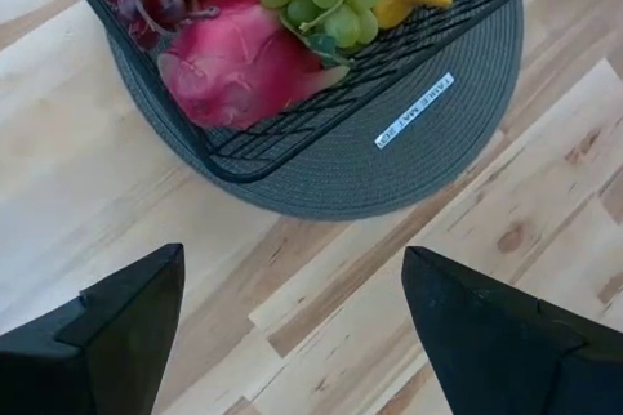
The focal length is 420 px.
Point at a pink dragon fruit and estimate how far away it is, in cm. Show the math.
Pixel: (237, 66)
Endpoints: (189, 23), (283, 109)
Apparent size = sqrt((283 - 189)^2 + (109 - 23)^2) = 127 px
Actual size ≈ 7.9 cm
Distance from the camera = focal length * actual size / apparent size = 420 * 7.9 / 127 = 26.1 cm
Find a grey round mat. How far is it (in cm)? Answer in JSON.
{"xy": [365, 170], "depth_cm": 35.2}
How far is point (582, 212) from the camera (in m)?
0.39
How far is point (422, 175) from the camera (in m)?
0.36
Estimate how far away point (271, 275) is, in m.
0.33
